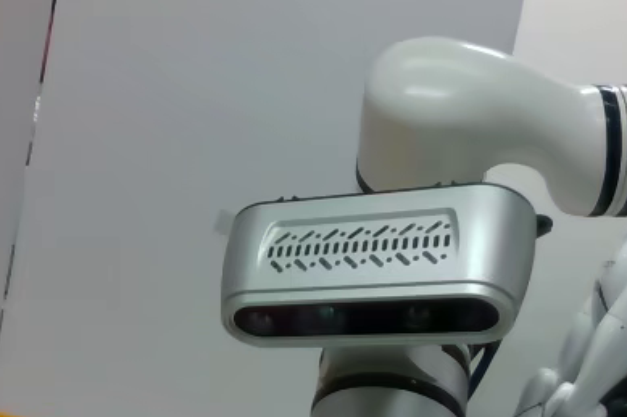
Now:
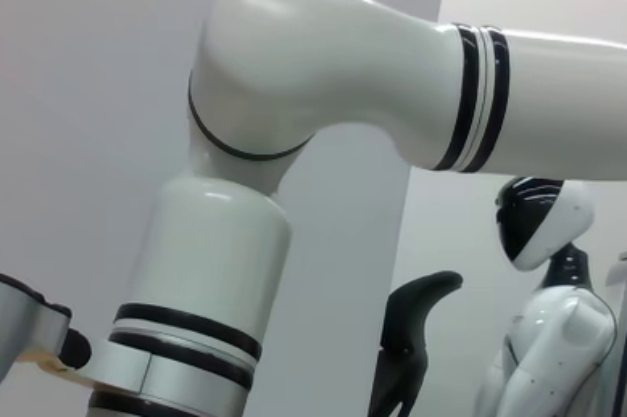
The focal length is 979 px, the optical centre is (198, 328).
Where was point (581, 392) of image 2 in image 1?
out of view
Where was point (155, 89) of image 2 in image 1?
[242, 19]
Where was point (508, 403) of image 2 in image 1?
[596, 349]
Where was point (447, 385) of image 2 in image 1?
[531, 332]
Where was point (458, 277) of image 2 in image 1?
[547, 221]
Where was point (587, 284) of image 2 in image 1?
out of view
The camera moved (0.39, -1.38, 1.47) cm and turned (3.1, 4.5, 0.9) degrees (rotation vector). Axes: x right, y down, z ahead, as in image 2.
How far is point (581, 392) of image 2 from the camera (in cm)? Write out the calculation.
Same point in image 1: out of view, so can't triangulate
Depth by eye ≈ 207.1 cm
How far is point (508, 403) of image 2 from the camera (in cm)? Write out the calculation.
Same point in image 1: (596, 349)
Lens distortion: small
With the camera's turn undone = (596, 349) rotated by (-3.1, -4.5, -0.9) degrees = (511, 395)
Parallax in y = 395 - 403 = -8 px, too small to triangulate
Depth by eye ≈ 197.3 cm
